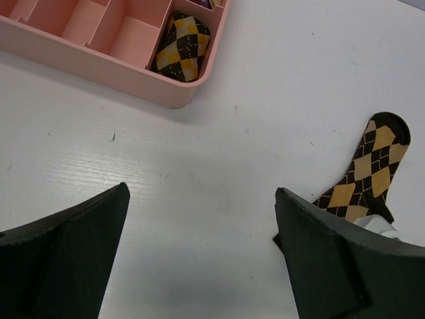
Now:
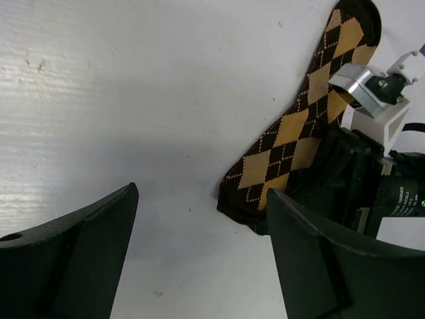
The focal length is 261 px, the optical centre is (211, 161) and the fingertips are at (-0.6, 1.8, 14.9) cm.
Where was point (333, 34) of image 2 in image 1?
[371, 135]
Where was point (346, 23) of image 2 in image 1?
[380, 129]
